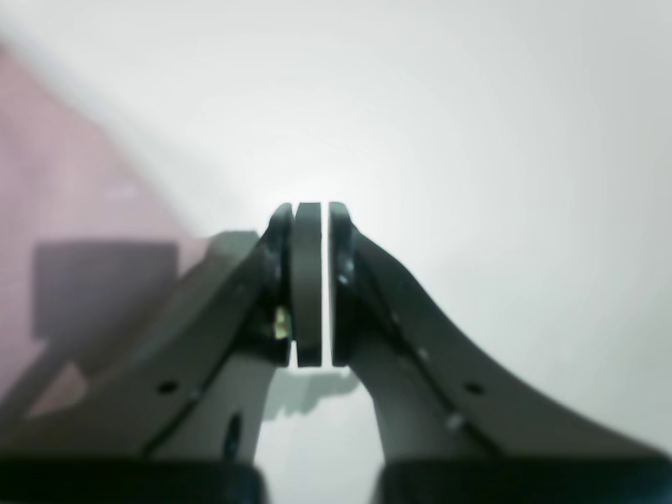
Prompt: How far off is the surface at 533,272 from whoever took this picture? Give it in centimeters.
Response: 21

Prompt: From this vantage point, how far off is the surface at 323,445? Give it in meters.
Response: 0.18

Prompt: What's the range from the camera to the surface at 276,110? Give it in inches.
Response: 7

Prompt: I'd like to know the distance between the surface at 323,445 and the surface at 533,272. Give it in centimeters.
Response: 14

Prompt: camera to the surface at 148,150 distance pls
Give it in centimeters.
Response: 16

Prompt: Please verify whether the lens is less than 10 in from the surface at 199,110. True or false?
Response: true

